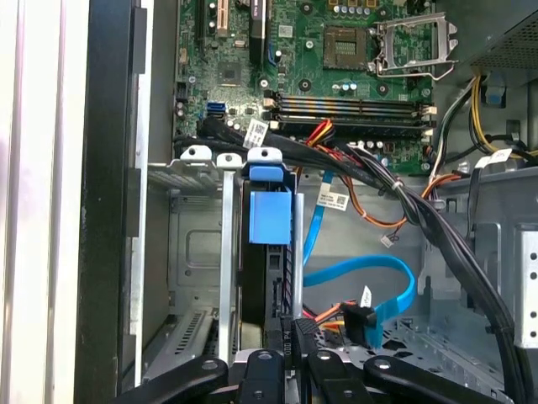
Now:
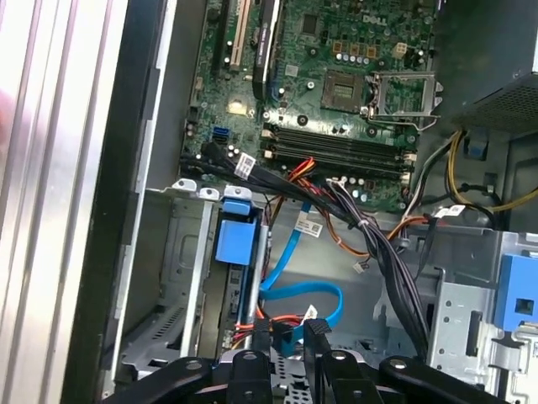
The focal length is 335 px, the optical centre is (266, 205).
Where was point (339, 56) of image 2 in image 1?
[336, 9]
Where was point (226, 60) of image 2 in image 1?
[211, 24]
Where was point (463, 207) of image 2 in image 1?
[509, 151]
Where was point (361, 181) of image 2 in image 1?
[379, 144]
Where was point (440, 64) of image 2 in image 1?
[445, 8]
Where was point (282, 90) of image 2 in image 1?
[278, 53]
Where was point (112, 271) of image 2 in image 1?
[119, 273]
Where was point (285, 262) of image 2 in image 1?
[312, 243]
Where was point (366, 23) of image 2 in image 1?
out of view
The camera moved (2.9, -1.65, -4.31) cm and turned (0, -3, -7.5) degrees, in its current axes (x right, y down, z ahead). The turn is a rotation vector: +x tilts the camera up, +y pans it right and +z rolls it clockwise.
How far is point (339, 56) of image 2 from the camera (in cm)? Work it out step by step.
Match in image 1: (336, 9)
Lens distortion: small
Corrected for the turn = (336, 9) rotated by (0, 3, 7.5) degrees = (380, 18)
Disparity in x = 380 - 339 = 41 px
Pixels from centre = 380 - 266 = 114 px
Depth = (focal length × move right - pixels from centre × move ahead) / disparity = (335 × 2.9 - 114 × (-4.31)) / 41 = (971.5 - (-491.34)) / 41 = 1462.84 / 41 = 35.7 cm
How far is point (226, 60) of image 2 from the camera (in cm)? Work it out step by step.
Match in image 1: (211, 24)
Lens distortion: small
Corrected for the turn = (211, 24) rotated by (0, 3, 7.5) degrees = (253, 21)
Disparity in y = 21 - 60 = -39 px
Pixels from centre = 21 - 205 = -184 px
Depth = (focal length × move down - pixels from centre × move ahead) / disparity = (335 × (-1.65) - (-184) × (-4.31)) / (-39) = (-552.75 - 793.04) / (-39) = -1345.79 / (-39) = 34.5 cm
